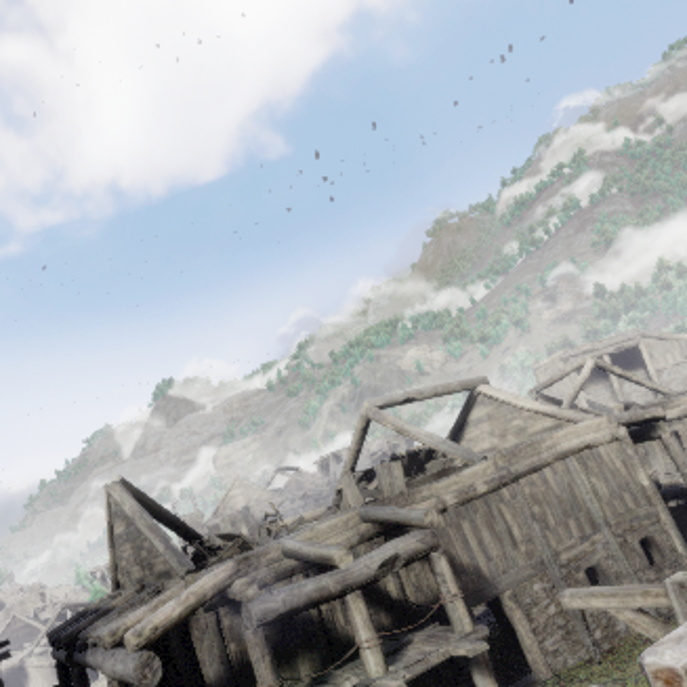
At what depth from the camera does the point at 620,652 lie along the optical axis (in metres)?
17.4

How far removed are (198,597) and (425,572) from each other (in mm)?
6789

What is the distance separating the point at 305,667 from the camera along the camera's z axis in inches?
552

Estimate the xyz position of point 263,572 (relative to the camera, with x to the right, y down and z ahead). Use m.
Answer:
(-1.80, 5.23, 14.44)

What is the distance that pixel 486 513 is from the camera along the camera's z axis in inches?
715

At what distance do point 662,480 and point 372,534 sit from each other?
1735 cm

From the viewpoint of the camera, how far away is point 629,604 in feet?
23.1

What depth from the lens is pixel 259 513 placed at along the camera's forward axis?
6066cm

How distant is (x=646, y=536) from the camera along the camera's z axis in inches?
820

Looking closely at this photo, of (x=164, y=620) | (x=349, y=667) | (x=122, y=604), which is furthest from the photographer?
(x=122, y=604)

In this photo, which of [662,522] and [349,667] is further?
[662,522]

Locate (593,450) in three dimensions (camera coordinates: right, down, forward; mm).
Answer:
(7263, 3413, 20950)

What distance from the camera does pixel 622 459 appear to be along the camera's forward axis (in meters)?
21.3

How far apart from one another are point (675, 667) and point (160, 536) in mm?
14137

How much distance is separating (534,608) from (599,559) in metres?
2.79

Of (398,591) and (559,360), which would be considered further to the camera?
(559,360)

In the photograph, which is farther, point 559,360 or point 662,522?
point 559,360

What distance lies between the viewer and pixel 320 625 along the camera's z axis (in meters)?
14.4

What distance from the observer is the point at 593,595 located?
24.0 feet

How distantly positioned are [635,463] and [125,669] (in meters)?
16.6

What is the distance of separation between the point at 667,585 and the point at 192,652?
463 inches

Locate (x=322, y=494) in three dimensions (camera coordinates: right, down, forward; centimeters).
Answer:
(-217, 1503, 6401)

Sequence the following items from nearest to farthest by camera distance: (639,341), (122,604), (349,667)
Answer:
1. (349,667)
2. (122,604)
3. (639,341)
